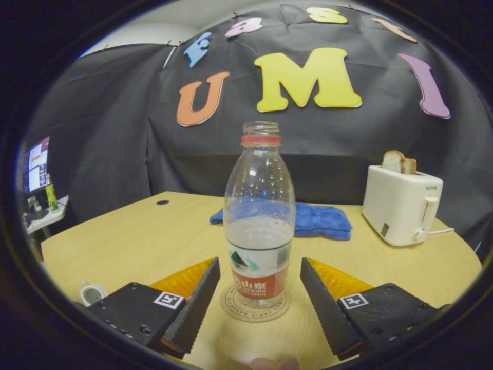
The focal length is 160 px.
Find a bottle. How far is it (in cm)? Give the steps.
Pixel: (259, 194)
Edges: (223, 214), (295, 214)
Size in pixels = 295 - 223 = 72 px
Actual size ≈ 5.8 cm
Depth = focal length * actual size / size in pixels = 160 * 5.8 / 72 = 12.9 cm
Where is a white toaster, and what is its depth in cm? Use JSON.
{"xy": [401, 194], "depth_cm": 23.1}
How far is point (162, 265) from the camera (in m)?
0.230
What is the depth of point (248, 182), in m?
0.121
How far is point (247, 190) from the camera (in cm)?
12.0
